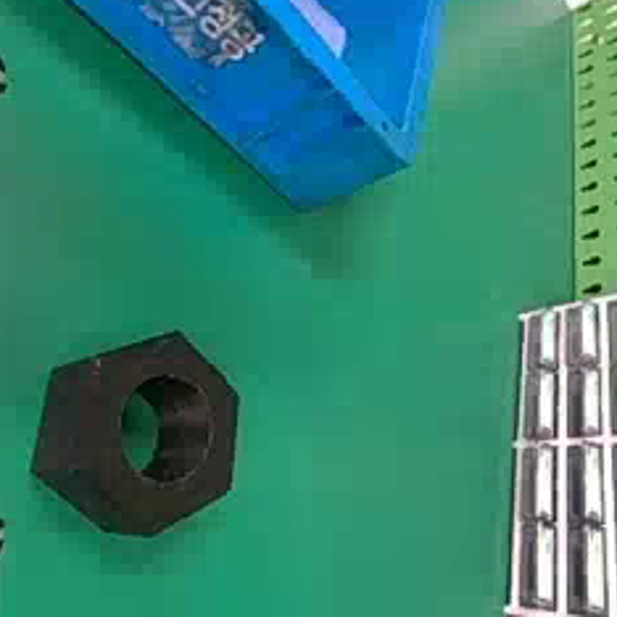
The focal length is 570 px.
the black hexagonal nut est. width: 4 in.
the black hexagonal nut distance to camera: 10 in.
